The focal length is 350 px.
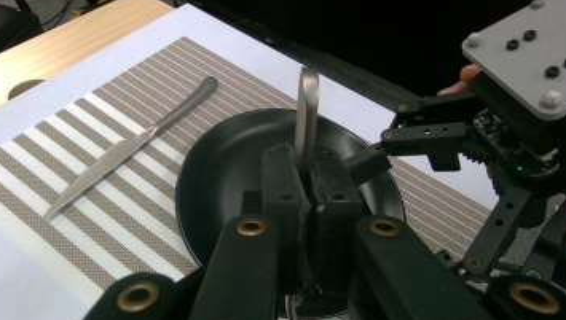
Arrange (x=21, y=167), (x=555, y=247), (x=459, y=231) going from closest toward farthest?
(x=555, y=247)
(x=21, y=167)
(x=459, y=231)

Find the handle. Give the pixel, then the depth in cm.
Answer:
(306, 117), 9.2 cm

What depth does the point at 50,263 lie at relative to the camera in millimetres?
262

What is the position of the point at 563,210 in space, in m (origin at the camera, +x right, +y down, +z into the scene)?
(0.127, 0.023, 0.163)

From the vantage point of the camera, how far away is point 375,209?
0.341m

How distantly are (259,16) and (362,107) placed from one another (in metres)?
1.220

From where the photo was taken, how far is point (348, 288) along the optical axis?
0.082 meters

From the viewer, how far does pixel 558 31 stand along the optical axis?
5.74 inches

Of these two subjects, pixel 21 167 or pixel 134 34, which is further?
pixel 134 34

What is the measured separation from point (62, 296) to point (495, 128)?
31.0 centimetres

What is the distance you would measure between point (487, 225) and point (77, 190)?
30.8 centimetres

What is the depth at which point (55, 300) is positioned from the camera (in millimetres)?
249

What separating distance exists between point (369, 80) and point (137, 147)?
1.287 metres

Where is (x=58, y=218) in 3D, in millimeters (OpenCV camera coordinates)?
(-190, 50, 282)

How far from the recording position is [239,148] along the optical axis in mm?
351

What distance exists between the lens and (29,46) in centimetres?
41.5

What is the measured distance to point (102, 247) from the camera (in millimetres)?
277

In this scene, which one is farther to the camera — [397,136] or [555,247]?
[397,136]
